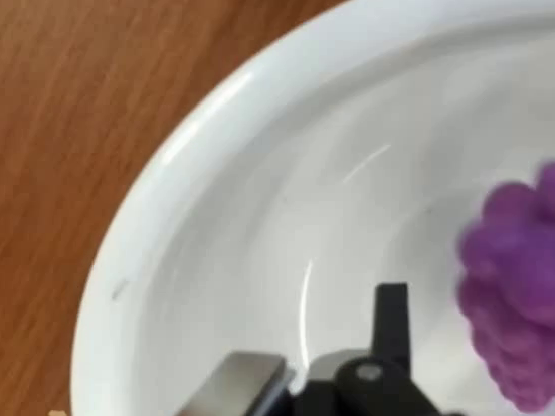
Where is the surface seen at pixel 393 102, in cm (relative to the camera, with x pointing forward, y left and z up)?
(19.7, -3.1, 2.8)

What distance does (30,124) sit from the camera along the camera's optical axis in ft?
0.750

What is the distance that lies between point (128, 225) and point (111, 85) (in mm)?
78

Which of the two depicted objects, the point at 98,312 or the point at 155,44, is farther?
the point at 155,44

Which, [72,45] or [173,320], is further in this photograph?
[72,45]

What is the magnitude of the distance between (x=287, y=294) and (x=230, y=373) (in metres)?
0.098

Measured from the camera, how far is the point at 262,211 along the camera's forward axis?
7.98 inches

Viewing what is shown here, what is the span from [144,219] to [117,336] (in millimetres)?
29

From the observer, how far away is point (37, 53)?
0.221 meters

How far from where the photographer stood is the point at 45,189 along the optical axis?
23.6cm

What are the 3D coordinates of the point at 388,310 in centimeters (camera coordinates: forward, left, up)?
(14.7, -2.2, -2.1)

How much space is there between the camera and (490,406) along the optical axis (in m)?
0.234

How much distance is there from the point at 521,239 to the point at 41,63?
0.463 ft

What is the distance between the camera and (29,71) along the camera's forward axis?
22.3cm

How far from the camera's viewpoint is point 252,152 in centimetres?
15.7

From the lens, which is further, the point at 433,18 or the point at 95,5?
the point at 95,5

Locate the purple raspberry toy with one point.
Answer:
[546, 281]

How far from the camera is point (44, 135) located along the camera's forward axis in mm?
229
